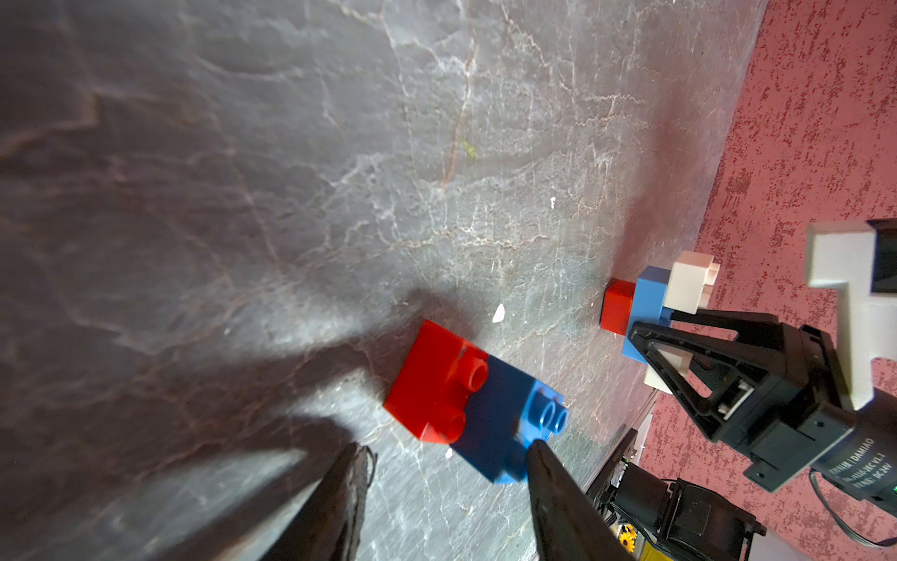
| the white lego brick seen at (693, 273) left/right of gripper | right |
| left or right the blue square brick seen at (515, 412) | right |
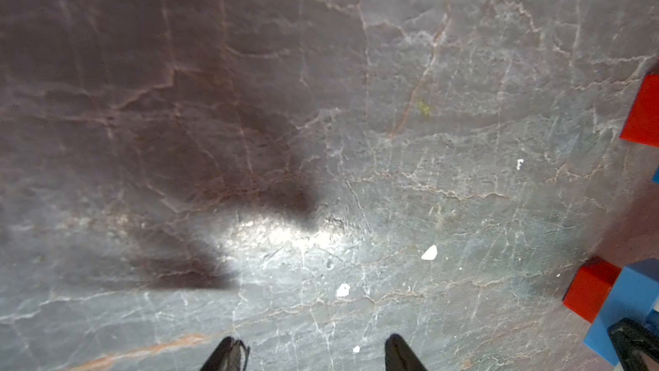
| the blue square brick seen at (642, 280) left/right of gripper | right |
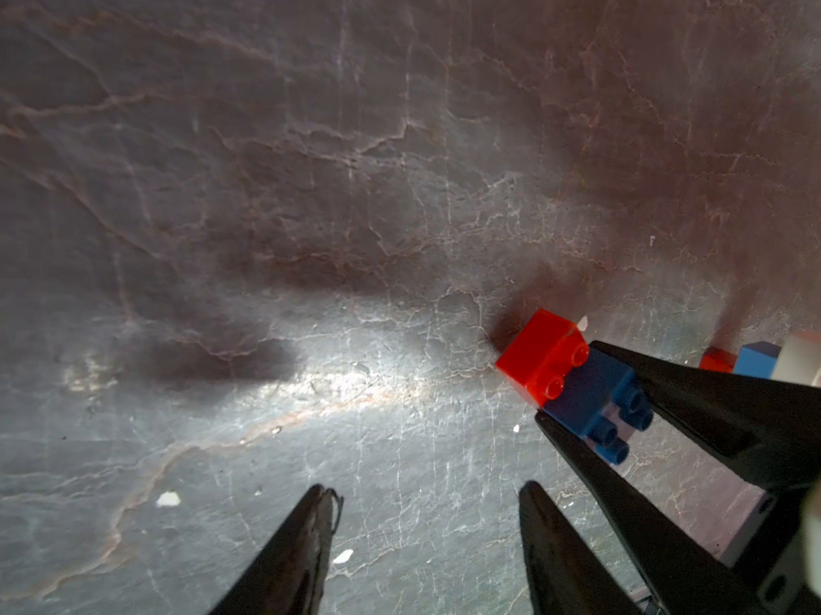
| the white lego brick seen at (814, 354) left/right of gripper | right |
